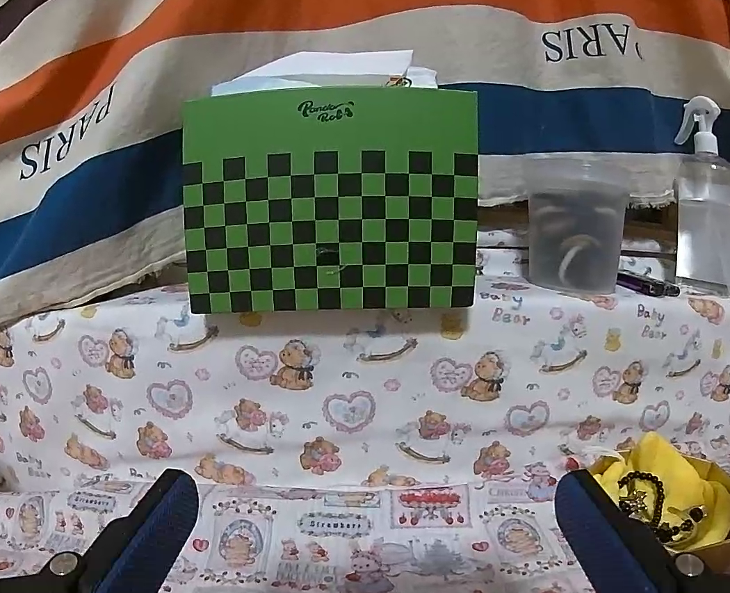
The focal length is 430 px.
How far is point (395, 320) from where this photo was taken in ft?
0.91

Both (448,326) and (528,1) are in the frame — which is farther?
(528,1)

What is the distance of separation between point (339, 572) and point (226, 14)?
1.349 feet

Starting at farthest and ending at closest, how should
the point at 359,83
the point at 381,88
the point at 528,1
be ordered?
the point at 528,1, the point at 359,83, the point at 381,88

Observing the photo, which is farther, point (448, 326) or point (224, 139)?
point (448, 326)

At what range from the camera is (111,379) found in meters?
0.28

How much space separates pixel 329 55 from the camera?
0.27 meters

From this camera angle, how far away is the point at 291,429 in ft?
0.96

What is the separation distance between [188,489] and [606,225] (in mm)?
327

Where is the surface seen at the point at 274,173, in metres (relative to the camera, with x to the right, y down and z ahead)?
(-0.051, -0.071, 0.233)

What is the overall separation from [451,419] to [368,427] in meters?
0.06

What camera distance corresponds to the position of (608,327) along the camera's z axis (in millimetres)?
284

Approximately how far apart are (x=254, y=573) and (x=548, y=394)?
23.8 cm

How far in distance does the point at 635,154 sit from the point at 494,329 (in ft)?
0.79

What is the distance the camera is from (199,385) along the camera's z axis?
0.28m

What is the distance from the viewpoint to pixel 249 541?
0.733 ft

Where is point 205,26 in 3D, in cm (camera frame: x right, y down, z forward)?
(-12.5, -21.8, 27.2)

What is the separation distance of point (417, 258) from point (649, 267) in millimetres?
315

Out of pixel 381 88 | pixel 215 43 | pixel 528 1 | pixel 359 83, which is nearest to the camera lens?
pixel 381 88

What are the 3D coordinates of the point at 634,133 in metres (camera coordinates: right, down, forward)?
(0.254, -0.165, 0.330)

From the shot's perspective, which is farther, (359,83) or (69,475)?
(69,475)

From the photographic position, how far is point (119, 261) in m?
0.30

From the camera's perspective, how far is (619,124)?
0.33 meters
